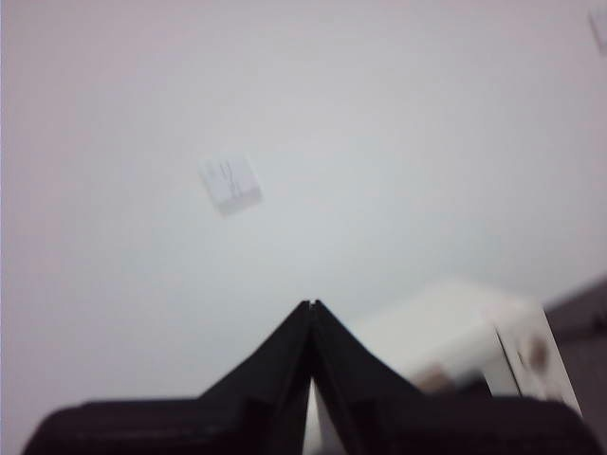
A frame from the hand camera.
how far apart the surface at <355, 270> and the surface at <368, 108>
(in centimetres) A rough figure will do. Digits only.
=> 33
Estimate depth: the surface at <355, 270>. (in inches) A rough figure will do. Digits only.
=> 34
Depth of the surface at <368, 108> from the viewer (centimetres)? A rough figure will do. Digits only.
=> 86
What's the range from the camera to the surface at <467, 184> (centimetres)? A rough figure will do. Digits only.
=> 89
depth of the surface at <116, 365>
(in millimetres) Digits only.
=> 817
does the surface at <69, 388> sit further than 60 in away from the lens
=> no
